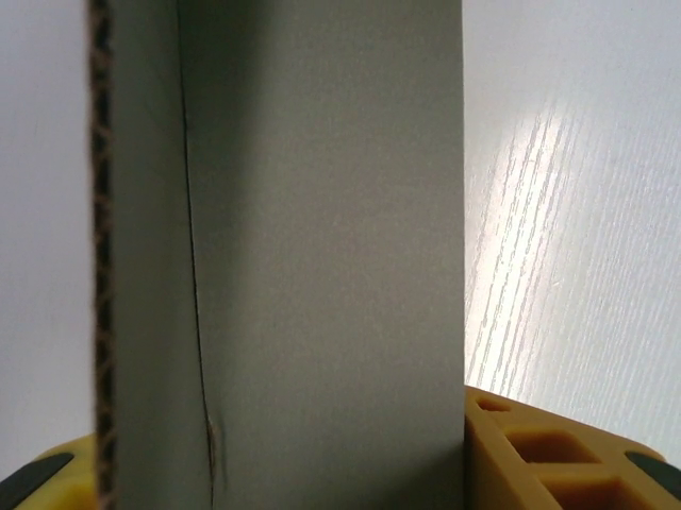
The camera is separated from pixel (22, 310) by 16.1 centimeters.
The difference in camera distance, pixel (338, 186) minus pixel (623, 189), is -11.0 centimeters.
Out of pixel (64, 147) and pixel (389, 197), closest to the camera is pixel (389, 197).
